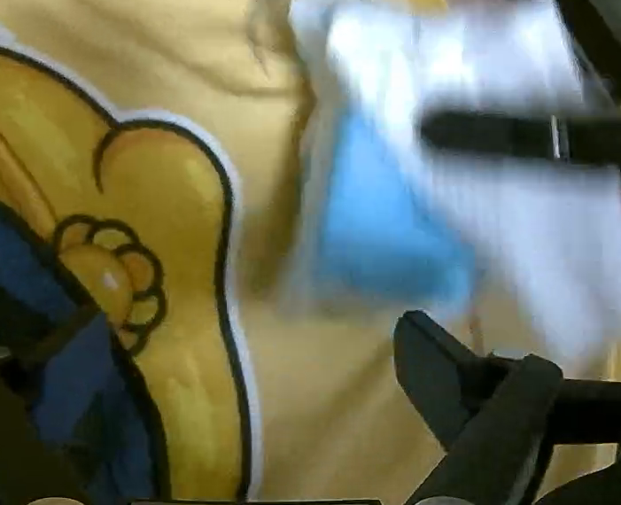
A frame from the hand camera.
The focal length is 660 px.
Camera-to-pixel (23,125) range, in centimetres? Tell me briefly. The camera is 19.3 cm from pixel (23,125).
Quick one: how much further out is pixel (282,260) than pixel (453,178), in centimetres? Tell me briefly. Looks like 3.9 cm.
From this vantage point, how far off is pixel (350,377), in centimetres? Tell me briefly. 22.1 cm.
